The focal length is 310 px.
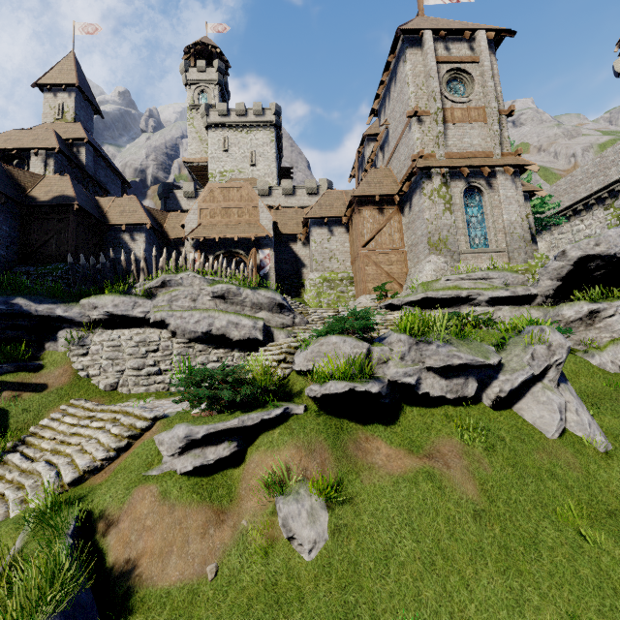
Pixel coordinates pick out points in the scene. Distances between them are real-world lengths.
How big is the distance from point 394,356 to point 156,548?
6.59 meters

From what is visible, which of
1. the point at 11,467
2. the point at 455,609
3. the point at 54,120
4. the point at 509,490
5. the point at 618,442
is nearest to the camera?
the point at 455,609

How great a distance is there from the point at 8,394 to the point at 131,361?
13.0 feet

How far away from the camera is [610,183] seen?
22672 mm

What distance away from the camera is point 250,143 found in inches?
1797

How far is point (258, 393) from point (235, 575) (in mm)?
3284

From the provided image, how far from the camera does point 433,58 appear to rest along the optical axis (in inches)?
724

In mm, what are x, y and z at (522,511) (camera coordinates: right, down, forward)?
(4252, 4039, 6199)

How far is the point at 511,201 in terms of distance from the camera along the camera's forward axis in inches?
695

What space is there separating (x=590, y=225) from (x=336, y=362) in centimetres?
2915

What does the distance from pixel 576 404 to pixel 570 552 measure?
3873mm

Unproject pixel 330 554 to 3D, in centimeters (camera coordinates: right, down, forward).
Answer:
(38, 440, 558)

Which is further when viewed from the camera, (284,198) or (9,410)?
(284,198)

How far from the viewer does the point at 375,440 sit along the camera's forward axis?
7625 millimetres

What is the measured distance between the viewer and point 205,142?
1891 inches

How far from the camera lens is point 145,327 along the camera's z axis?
45.0 feet

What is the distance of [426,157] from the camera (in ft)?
59.2

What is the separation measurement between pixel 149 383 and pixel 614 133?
370ft

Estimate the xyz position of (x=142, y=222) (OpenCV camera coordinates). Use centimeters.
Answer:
(-1188, -623, 2203)

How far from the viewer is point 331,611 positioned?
4.86 meters

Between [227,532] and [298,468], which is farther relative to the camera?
[298,468]

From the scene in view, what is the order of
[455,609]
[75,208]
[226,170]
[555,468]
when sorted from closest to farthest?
[455,609] < [555,468] < [75,208] < [226,170]

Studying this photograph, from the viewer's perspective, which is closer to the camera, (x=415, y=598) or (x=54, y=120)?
(x=415, y=598)
